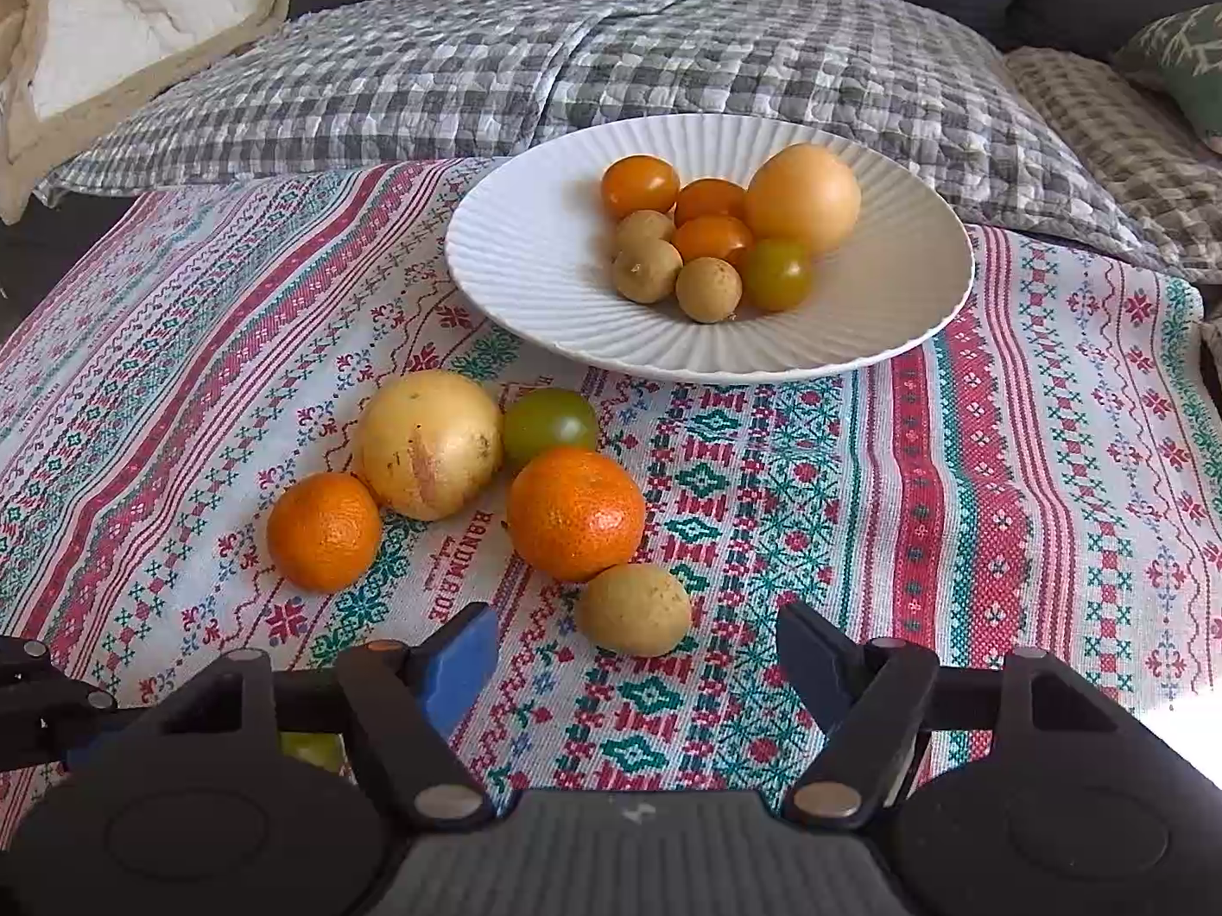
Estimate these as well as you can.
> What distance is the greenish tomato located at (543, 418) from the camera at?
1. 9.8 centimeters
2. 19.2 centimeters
2. 19.2 centimeters
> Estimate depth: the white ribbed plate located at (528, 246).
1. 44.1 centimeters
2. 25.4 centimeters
2. 25.4 centimeters
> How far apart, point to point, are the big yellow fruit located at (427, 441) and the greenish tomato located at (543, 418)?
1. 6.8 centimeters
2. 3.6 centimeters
2. 3.6 centimeters
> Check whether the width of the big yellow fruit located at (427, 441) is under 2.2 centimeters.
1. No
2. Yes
1. No
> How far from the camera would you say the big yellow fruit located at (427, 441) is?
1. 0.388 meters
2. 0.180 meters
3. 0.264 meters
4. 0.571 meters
2. 0.180 meters
